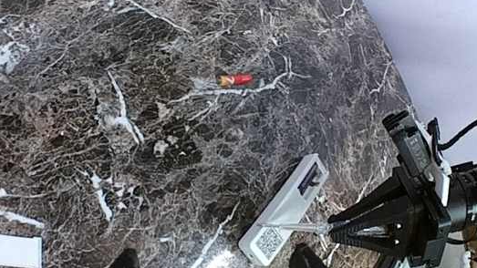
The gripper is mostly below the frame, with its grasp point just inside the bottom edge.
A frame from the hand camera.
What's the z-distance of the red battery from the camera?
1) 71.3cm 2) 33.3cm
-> 2)
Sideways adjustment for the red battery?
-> Right: 1.5cm
